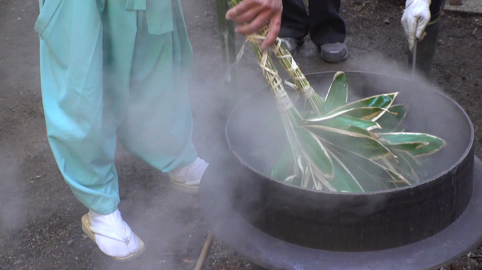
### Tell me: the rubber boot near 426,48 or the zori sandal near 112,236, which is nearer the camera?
the zori sandal

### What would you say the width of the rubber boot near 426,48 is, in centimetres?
~11.2 centimetres

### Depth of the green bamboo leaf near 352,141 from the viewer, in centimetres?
~172.3 centimetres

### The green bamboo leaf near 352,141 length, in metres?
~0.253 metres

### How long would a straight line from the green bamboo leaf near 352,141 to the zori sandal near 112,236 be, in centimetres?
~104.5 centimetres

